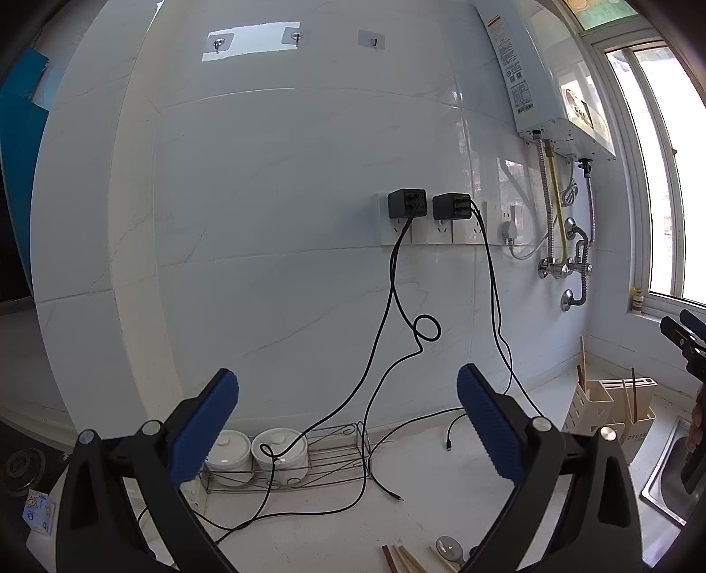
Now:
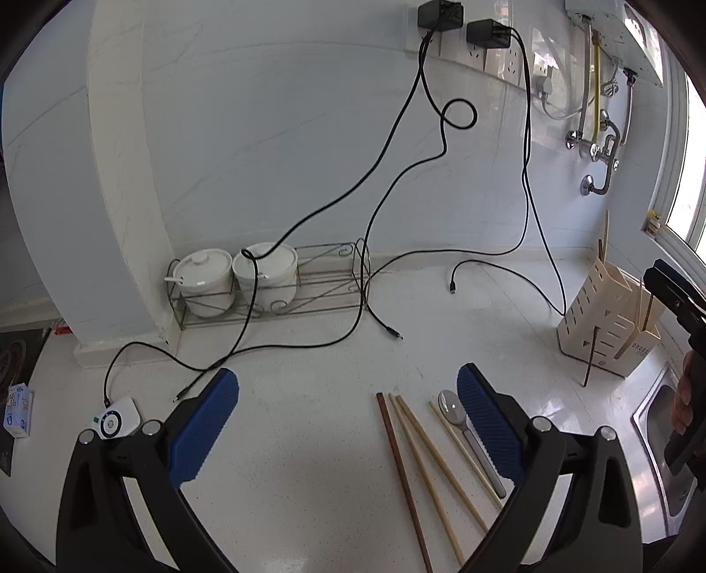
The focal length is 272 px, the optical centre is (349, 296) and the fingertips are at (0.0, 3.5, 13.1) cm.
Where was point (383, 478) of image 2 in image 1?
out of view
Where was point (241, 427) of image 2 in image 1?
out of view
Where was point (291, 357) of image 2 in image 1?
[307, 522]
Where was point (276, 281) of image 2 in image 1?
[290, 465]
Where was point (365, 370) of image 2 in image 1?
[371, 529]
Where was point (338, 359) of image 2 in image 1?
[347, 522]
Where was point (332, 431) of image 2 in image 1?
out of view
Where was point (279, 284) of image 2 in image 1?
[293, 467]
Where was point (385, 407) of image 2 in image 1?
[390, 556]
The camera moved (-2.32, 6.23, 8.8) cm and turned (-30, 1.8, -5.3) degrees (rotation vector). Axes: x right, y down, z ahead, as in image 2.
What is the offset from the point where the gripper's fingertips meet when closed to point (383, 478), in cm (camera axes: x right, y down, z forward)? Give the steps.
In image 1: out of view, so can't triangulate
Depth: about 24.0 cm
Right of the camera: about 3.6 cm
Down from the camera: about 19.4 cm
From the fingertips = (right, down, depth) - fingertips = (3.6, 19.4, 24.0) - (0.0, 3.5, 13.1) = (3.6, 15.9, 10.9) cm
Is that point where the fingertips would close? no
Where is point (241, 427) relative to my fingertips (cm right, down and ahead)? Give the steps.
In image 1: out of view, so can't triangulate
Depth: about 27.5 cm
Right of the camera: about -12.8 cm
Down from the camera: about 15.5 cm
From the fingertips = (right, down, depth) - fingertips = (-12.8, 15.5, 27.5) - (0.0, 3.5, 13.1) = (-12.8, 12.0, 14.4) cm
Is that point where the fingertips would close? no
